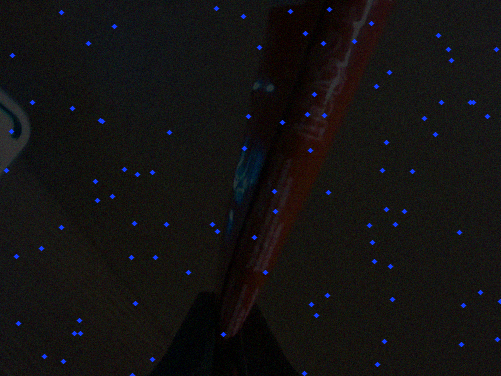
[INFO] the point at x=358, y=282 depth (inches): 14
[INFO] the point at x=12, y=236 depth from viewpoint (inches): 12
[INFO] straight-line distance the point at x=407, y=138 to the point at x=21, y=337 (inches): 15
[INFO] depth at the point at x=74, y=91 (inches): 12
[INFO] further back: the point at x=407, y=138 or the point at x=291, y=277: point at x=291, y=277
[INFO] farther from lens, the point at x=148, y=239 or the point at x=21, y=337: point at x=148, y=239
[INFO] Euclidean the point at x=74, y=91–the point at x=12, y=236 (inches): 6
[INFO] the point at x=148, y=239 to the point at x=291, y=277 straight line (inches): 7
